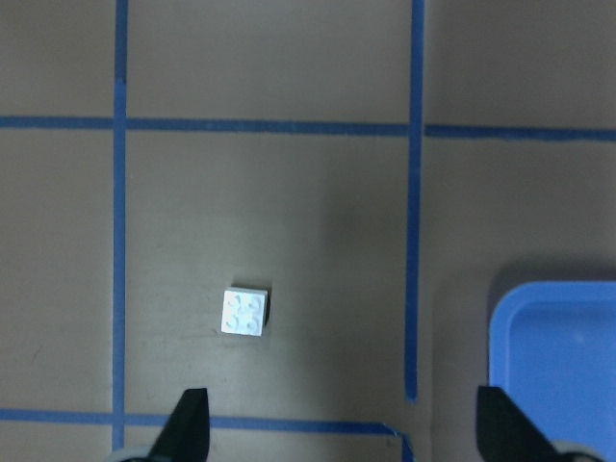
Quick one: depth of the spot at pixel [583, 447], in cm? 34.2 centimetres
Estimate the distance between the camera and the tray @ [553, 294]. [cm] 32.6 centimetres
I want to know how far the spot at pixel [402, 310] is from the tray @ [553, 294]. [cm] 11.0 centimetres
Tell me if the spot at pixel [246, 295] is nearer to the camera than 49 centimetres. Yes
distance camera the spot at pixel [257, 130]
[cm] 35.7 centimetres
